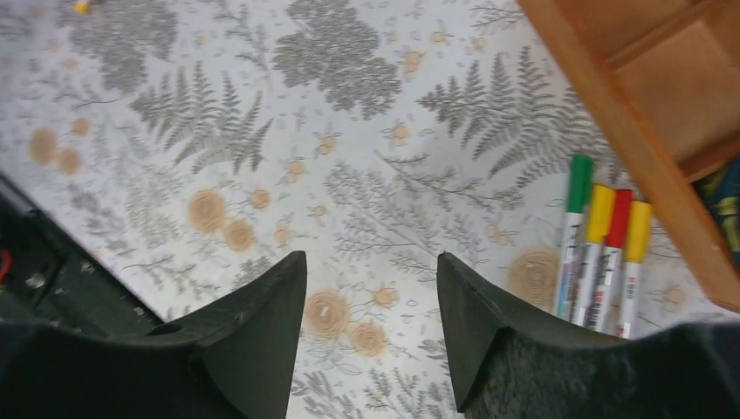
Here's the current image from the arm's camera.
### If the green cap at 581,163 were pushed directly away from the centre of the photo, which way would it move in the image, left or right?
right

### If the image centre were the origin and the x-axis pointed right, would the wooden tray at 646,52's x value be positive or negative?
positive

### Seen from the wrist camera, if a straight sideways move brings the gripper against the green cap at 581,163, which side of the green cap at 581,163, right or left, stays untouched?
right

